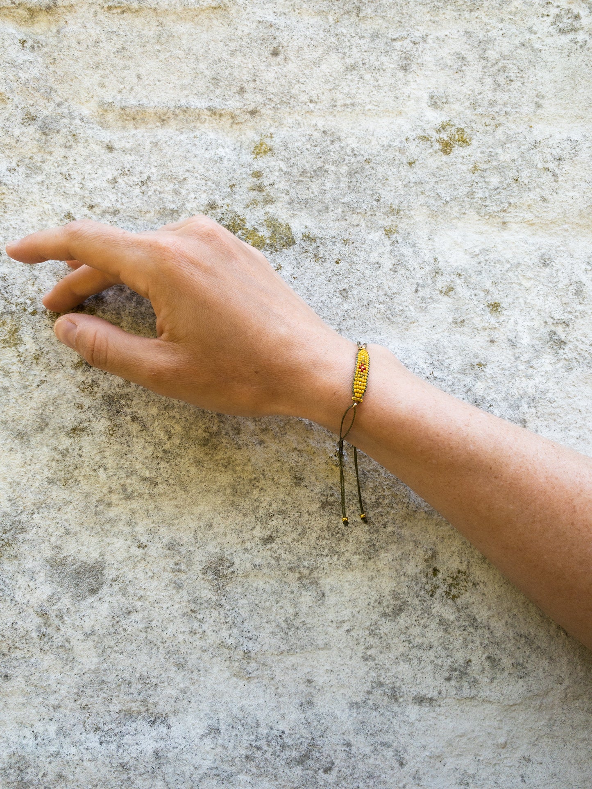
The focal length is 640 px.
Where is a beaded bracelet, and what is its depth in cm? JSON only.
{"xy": [356, 399], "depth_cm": 32.1}
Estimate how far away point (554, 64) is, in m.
0.400
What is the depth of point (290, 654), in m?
0.340
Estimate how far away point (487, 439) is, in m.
0.316
